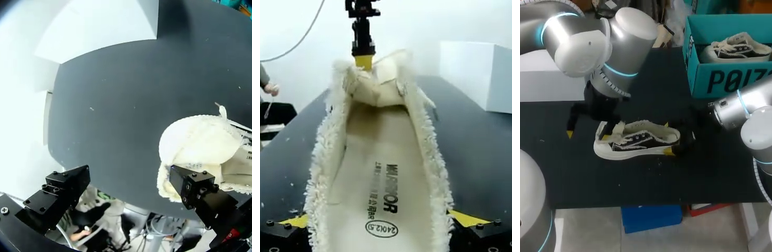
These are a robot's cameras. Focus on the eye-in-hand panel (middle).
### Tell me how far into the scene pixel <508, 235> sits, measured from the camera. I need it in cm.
5.6 centimeters

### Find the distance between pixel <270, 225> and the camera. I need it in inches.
2.5 inches

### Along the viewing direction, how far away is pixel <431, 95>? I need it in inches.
16.0 inches

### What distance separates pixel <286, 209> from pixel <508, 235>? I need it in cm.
15.9 centimeters

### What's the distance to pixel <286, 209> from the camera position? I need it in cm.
11.9 centimeters

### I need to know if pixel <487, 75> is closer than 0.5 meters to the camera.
yes

